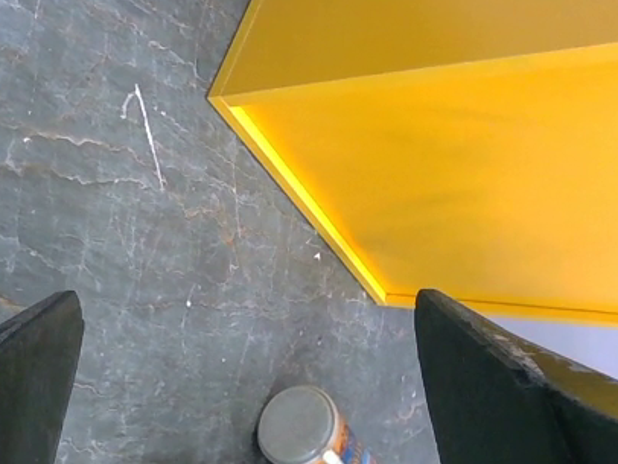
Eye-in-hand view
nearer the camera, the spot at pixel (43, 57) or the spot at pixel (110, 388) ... The spot at pixel (43, 57)
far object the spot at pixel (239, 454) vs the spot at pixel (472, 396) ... The spot at pixel (239, 454)
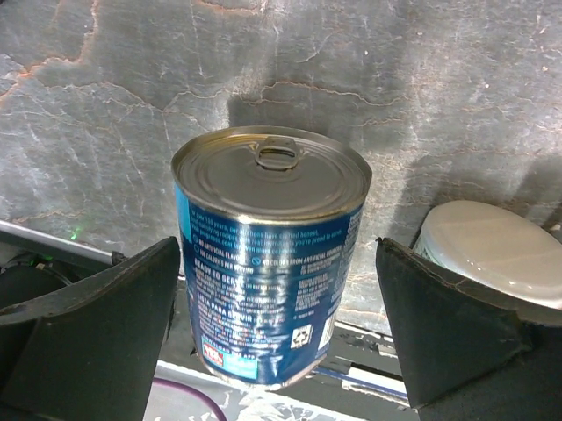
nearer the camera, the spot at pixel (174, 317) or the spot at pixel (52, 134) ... The spot at pixel (52, 134)
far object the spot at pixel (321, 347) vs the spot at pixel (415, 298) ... The spot at pixel (321, 347)
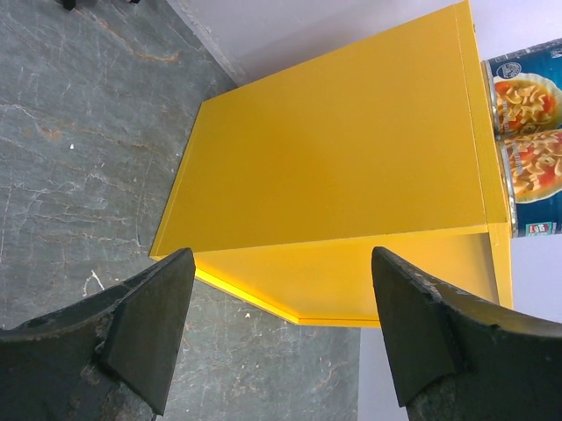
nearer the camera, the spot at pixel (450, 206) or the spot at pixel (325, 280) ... The spot at pixel (450, 206)
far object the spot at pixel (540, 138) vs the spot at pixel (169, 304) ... The spot at pixel (540, 138)
